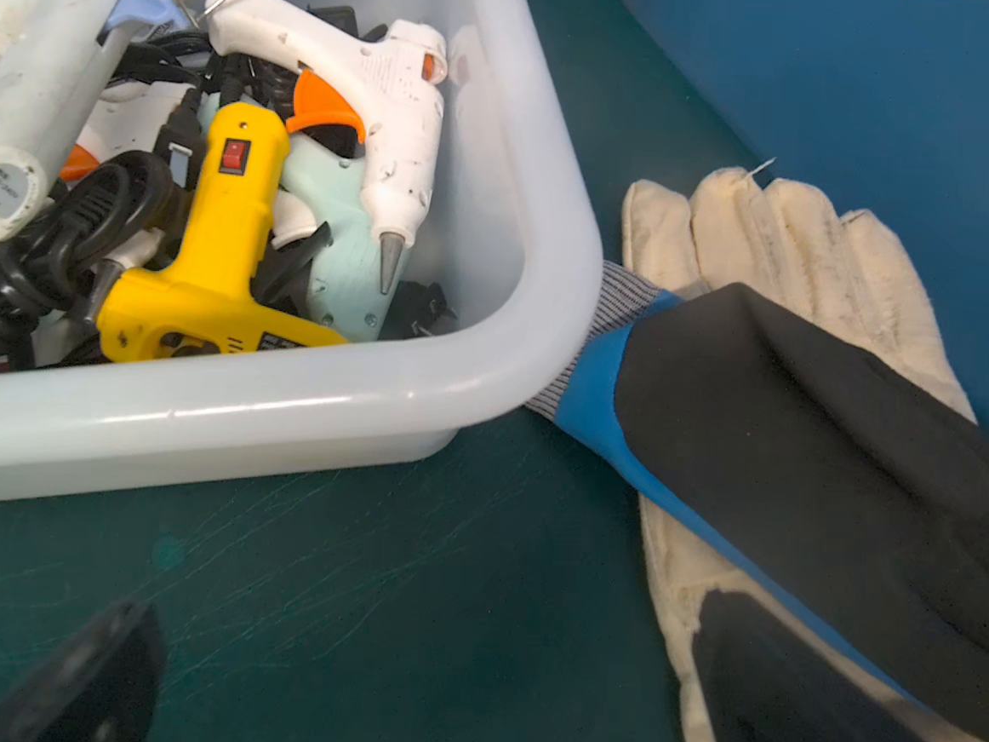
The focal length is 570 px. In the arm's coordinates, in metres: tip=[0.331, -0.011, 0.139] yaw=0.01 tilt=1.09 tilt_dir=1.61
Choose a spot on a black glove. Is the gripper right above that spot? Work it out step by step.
Black glove: at (840, 467)
Going straight down, the gripper lands at: (450, 712)
Error right in the picture ~ 0.141 m
Error up in the picture ~ 0.068 m
Picture right, in the arm's axes = (cos(yaw), sin(yaw)) = (cos(0.01), sin(0.01)) = (1.000, 0.010)
Picture up, in the arm's axes = (-sin(yaw), cos(yaw)) = (-0.010, 1.000)
Move = error right * picture right + error up * picture up = 0.141 * (1.000, 0.010) + 0.068 * (-0.010, 1.000) = (0.140, 0.069) m
New position = tip + move = (0.331, -0.011) + (0.140, 0.069) = (0.471, 0.058) m
Length of the move = sqrt(0.140**2 + 0.069**2) = 0.156 m
Lined up (within 0.02 m)? 0.156 >= 0.02, so no
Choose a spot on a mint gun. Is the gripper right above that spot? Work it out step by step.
Mint gun: at (340, 228)
Going straight down, the gripper lands at: (450, 712)
Error right in the picture ~ -0.043 m
Error up in the picture ~ 0.164 m
Picture right, in the arm's axes = (cos(yaw), sin(yaw)) = (cos(0.01), sin(0.01)) = (1.000, 0.010)
Picture up, in the arm's axes = (-sin(yaw), cos(yaw)) = (-0.010, 1.000)
Move = error right * picture right + error up * picture up = -0.043 * (1.000, 0.010) + 0.164 * (-0.010, 1.000) = (-0.045, 0.164) m
New position = tip + move = (0.331, -0.011) + (-0.045, 0.164) = (0.286, 0.153) m
Length of the move = sqrt((-0.045)**2 + 0.164**2) = 0.170 m
Lined up (within 0.02 m)? 0.170 >= 0.02, so no
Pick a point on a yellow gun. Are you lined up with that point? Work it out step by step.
Yellow gun: at (220, 245)
Going straight down, the gripper lands at: (450, 712)
Error right in the picture ~ -0.085 m
Error up in the picture ~ 0.139 m
Picture right, in the arm's axes = (cos(yaw), sin(yaw)) = (cos(0.01), sin(0.01)) = (1.000, 0.010)
Picture up, in the arm's axes = (-sin(yaw), cos(yaw)) = (-0.010, 1.000)
Move = error right * picture right + error up * picture up = -0.085 * (1.000, 0.010) + 0.139 * (-0.010, 1.000) = (-0.086, 0.138) m
New position = tip + move = (0.331, -0.011) + (-0.086, 0.138) = (0.245, 0.127) m
Length of the move = sqrt((-0.086)**2 + 0.138**2) = 0.163 m
Lined up (within 0.02 m)? 0.163 >= 0.02, so no
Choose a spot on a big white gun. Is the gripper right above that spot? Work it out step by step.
Big white gun: at (78, 52)
Going straight down, the gripper lands at: (450, 712)
Error right in the picture ~ -0.122 m
Error up in the picture ~ 0.172 m
Picture right, in the arm's axes = (cos(yaw), sin(yaw)) = (cos(0.01), sin(0.01)) = (1.000, 0.010)
Picture up, in the arm's axes = (-sin(yaw), cos(yaw)) = (-0.010, 1.000)
Move = error right * picture right + error up * picture up = -0.122 * (1.000, 0.010) + 0.172 * (-0.010, 1.000) = (-0.124, 0.171) m
New position = tip + move = (0.331, -0.011) + (-0.124, 0.171) = (0.207, 0.160) m
Length of the move = sqrt((-0.124)**2 + 0.171**2) = 0.211 m
Lined up (within 0.02 m)? 0.211 >= 0.02, so no
